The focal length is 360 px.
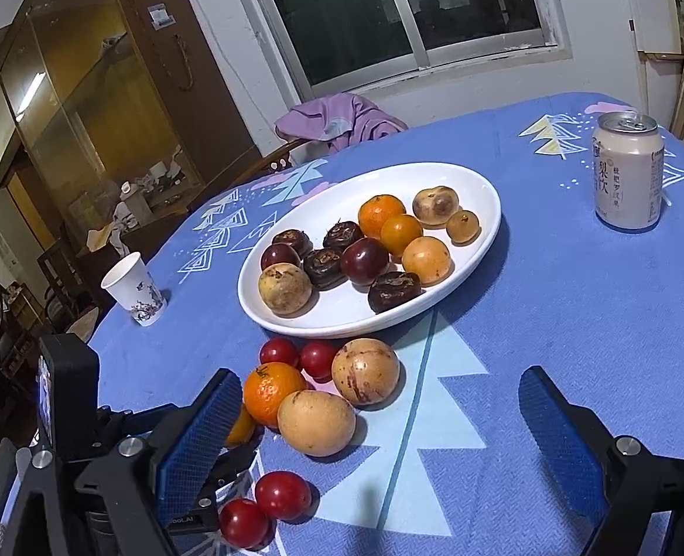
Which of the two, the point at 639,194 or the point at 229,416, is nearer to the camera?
the point at 229,416

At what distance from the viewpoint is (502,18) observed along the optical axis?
1.03 m

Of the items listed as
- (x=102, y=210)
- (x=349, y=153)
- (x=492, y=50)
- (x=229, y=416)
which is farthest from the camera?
(x=102, y=210)

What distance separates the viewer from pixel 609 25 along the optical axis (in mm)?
789

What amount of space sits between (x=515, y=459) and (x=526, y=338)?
0.09 metres

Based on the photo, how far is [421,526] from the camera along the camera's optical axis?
150 mm

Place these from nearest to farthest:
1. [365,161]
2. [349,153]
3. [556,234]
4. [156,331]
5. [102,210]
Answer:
[556,234] < [156,331] < [365,161] < [349,153] < [102,210]

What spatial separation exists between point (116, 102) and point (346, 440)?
184.7cm

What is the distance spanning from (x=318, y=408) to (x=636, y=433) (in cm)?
17.7

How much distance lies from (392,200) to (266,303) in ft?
0.49

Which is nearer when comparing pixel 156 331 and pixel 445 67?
pixel 156 331

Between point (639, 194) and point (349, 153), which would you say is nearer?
point (639, 194)

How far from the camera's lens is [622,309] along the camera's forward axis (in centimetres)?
18.7

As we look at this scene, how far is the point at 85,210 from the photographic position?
5.408ft

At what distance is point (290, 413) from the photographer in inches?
7.72

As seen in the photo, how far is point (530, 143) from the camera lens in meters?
0.39

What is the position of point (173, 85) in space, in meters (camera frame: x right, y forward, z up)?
(-0.639, 1.089, 0.692)

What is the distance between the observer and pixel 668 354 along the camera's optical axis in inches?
5.75

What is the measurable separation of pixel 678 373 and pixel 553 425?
143 millimetres

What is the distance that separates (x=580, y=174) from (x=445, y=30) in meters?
1.20

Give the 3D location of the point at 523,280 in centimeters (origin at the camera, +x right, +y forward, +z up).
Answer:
(13.7, 24.9, -0.3)

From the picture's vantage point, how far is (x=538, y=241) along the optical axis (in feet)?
0.90

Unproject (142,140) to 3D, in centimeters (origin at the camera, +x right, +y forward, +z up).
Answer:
(-98.2, 146.0, 64.4)
